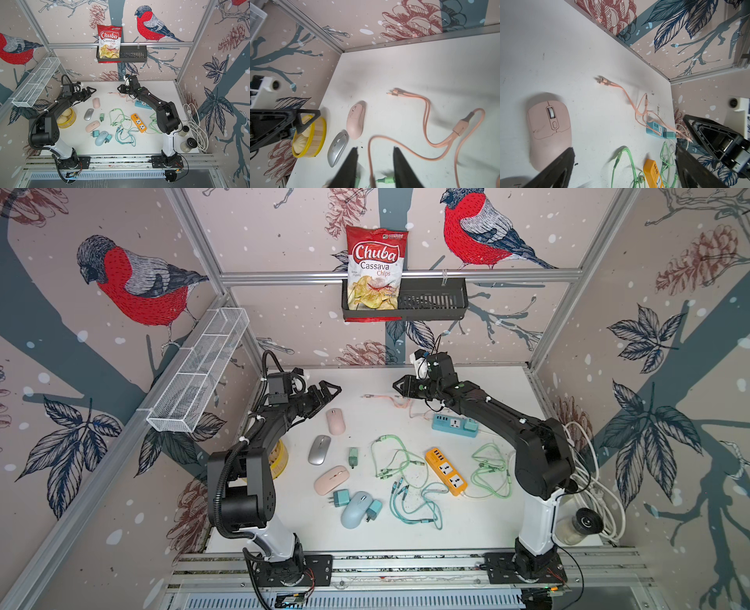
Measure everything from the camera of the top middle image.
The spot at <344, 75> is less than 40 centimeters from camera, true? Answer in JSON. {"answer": false}
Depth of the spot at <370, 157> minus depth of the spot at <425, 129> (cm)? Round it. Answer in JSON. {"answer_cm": 6}
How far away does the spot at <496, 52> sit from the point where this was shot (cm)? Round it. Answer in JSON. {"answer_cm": 21}
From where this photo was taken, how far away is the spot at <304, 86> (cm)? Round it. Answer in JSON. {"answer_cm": 57}
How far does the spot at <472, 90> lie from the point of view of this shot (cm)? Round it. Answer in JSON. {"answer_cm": 21}
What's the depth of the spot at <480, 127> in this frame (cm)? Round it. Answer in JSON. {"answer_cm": 19}
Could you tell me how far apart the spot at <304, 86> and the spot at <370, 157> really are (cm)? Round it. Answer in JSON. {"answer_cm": 50}
